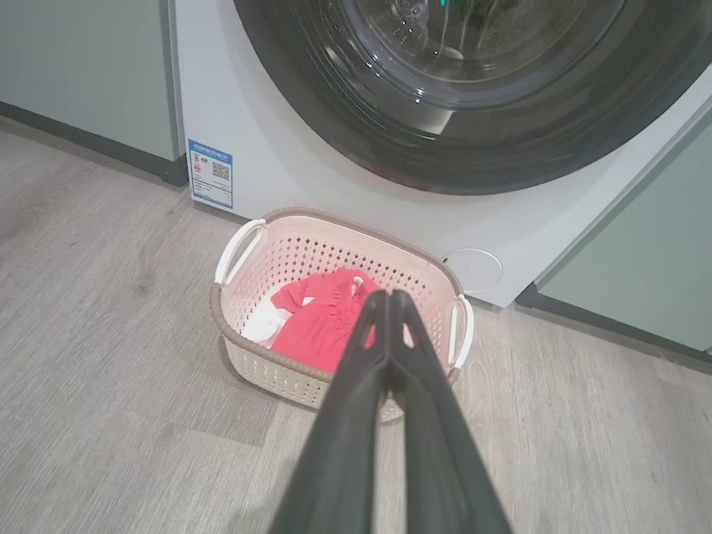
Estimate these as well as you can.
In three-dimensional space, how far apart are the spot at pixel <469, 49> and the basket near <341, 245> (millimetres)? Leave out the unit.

312

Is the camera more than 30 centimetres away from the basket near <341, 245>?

Yes.

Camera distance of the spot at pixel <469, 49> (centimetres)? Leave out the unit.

43.6

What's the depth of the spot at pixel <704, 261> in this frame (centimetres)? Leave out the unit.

52.4

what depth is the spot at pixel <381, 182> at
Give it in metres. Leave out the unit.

0.555

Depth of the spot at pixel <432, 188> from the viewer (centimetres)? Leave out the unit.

48.3

